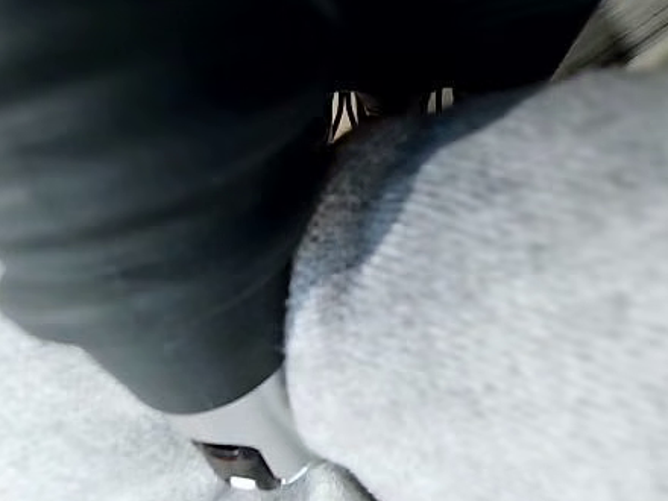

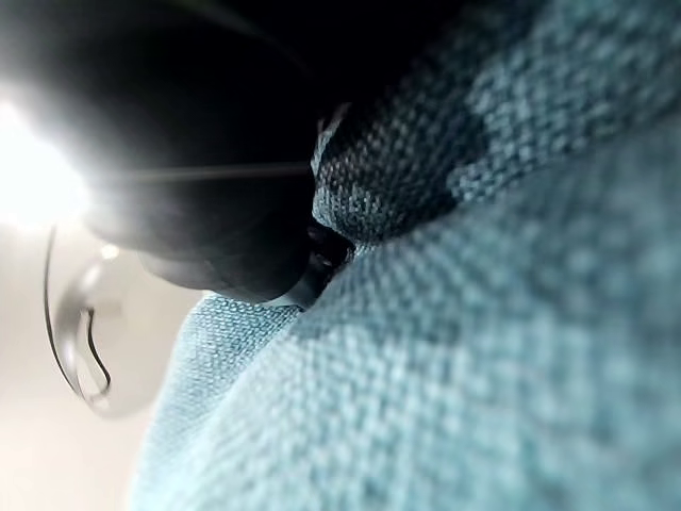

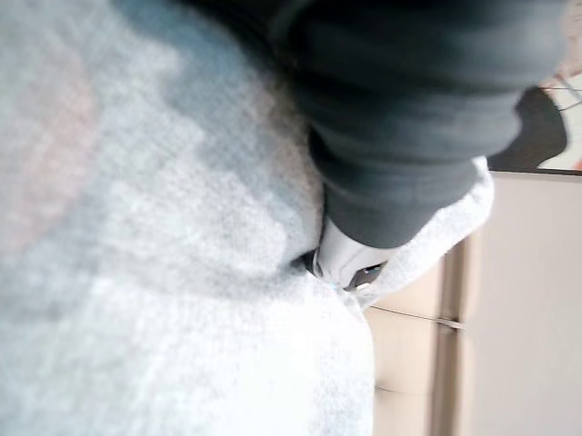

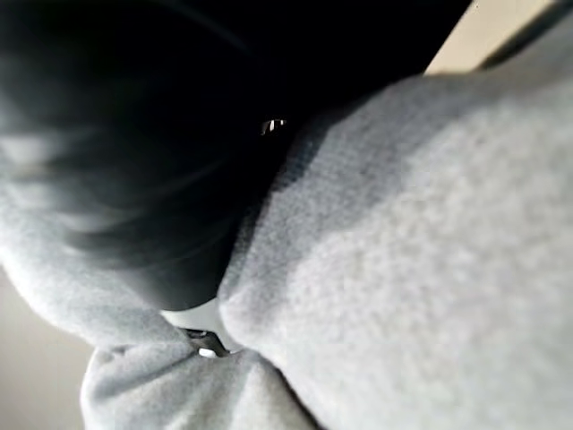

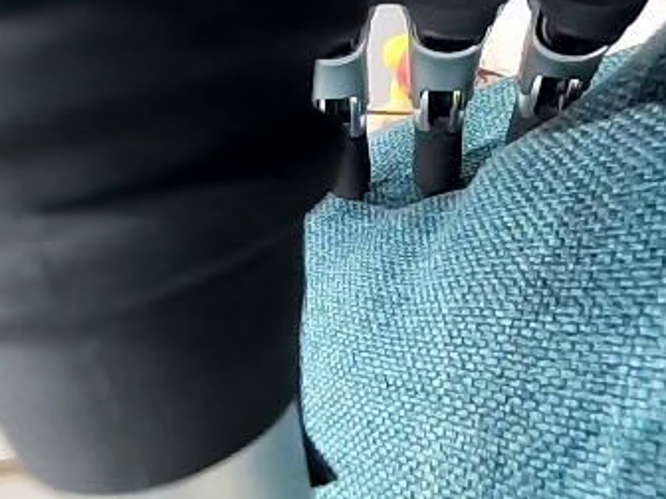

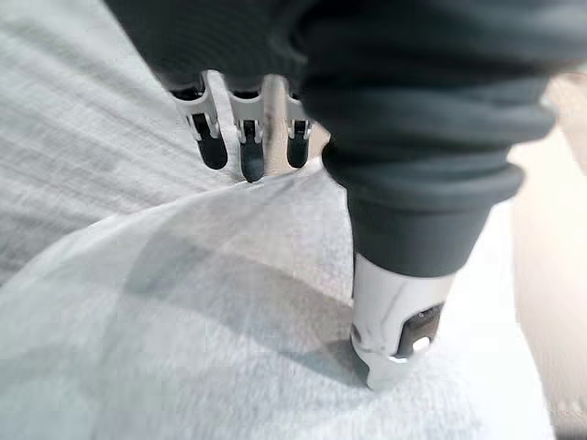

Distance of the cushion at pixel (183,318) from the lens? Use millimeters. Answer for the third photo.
66 millimetres

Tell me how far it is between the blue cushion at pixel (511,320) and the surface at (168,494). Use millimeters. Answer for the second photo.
89 millimetres

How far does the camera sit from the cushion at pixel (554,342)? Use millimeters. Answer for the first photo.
58 millimetres

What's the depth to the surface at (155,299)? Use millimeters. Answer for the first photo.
61 millimetres

